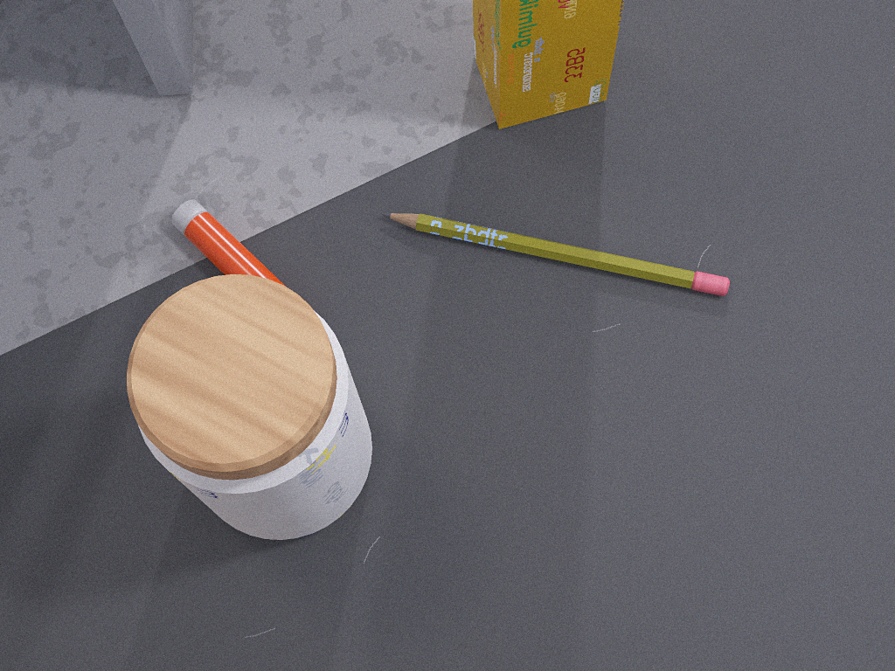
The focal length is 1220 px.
Looking through the camera, the jar at [251, 405] is about 35.8 centimeters away.
Looking through the camera, the surface at [299, 304] is about 36.8 centimeters away.
Looking through the camera, the pencil at [565, 252] is about 48.0 centimeters away.
Looking through the camera, the surface at [406, 200] is about 49.8 centimeters away.
